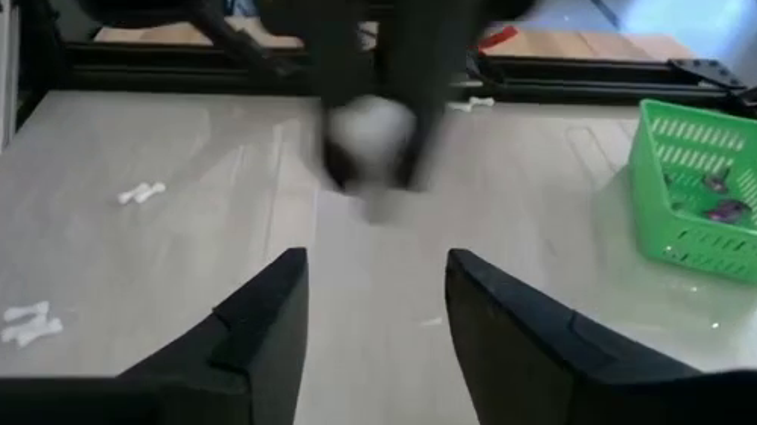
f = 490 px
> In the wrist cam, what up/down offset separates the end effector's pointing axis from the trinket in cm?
3.9 up
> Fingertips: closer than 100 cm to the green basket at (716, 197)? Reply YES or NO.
YES
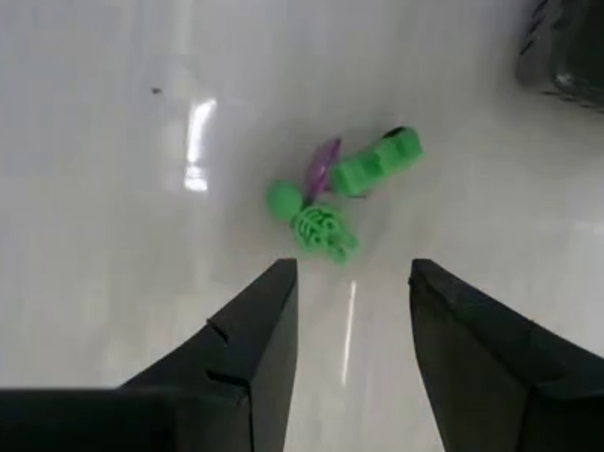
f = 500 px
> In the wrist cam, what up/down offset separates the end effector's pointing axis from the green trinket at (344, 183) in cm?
0.8 up
